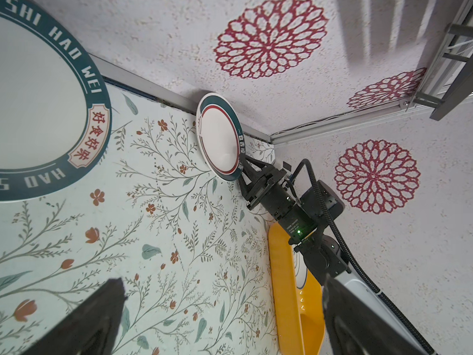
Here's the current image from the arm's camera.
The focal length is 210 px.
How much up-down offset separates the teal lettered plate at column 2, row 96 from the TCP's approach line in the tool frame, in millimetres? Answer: Go 58 mm up.
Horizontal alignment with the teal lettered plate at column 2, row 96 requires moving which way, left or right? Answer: That's left.
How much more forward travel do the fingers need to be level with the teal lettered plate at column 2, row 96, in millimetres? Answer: That'd be 141 mm.
